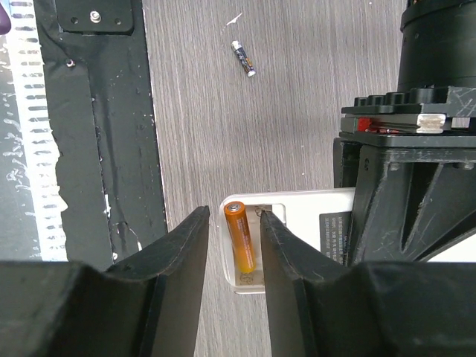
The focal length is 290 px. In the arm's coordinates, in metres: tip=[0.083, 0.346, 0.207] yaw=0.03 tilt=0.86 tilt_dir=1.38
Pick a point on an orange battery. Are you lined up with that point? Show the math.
Orange battery: pixel (235, 213)
Going straight down, the gripper lands at: (233, 213)
Gap right in the image ≈ -0.002 m
Gap up in the image ≈ 0.001 m
Image right, in the arm's axes = (cos(yaw), sin(yaw)) = (cos(0.03), sin(0.03)) = (1.000, 0.030)
Image up, in the arm's axes = (-sin(yaw), cos(yaw)) = (-0.030, 1.000)
Move = gap right × image right + gap up × image up = -0.002 × (1.000, 0.030) + 0.001 × (-0.030, 1.000) = (-0.002, 0.001) m
New position = tip + move = (0.083, 0.346) + (-0.002, 0.001) = (0.081, 0.347) m
Length of the move = √((-0.002)² + 0.001²) = 0.002 m
Lined up (within 0.02 m)? 0.002 < 0.02, so yes
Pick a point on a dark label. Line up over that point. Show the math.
Dark label: pixel (335, 223)
Going straight down, the gripper lands at: (233, 213)
Gap right in the image ≈ 0.048 m
Gap up in the image ≈ -0.004 m
Image right, in the arm's axes = (cos(yaw), sin(yaw)) = (cos(0.03), sin(0.03)) = (1.000, 0.030)
Image up, in the arm's axes = (-sin(yaw), cos(yaw)) = (-0.030, 1.000)
Move = gap right × image right + gap up × image up = 0.048 × (1.000, 0.030) + (-0.004) × (-0.030, 1.000) = (0.048, -0.003) m
New position = tip + move = (0.083, 0.346) + (0.048, -0.003) = (0.131, 0.343) m
Length of the move = √(0.048² + (-0.003)²) = 0.048 m
Lined up before the move (within 0.02 m)? 0.048 ≥ 0.02, so no
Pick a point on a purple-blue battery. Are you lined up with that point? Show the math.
Purple-blue battery: pixel (245, 61)
Going straight down, the gripper lands at: (233, 213)
Gap right in the image ≈ 0.056 m
Gap up in the image ≈ 0.143 m
Image right, in the arm's axes = (cos(yaw), sin(yaw)) = (cos(0.03), sin(0.03)) = (1.000, 0.030)
Image up, in the arm's axes = (-sin(yaw), cos(yaw)) = (-0.030, 1.000)
Move = gap right × image right + gap up × image up = 0.056 × (1.000, 0.030) + 0.143 × (-0.030, 1.000) = (0.052, 0.145) m
New position = tip + move = (0.083, 0.346) + (0.052, 0.145) = (0.135, 0.491) m
Length of the move = √(0.052² + 0.145²) = 0.154 m
Lined up (within 0.02 m)? 0.154 ≥ 0.02, so no
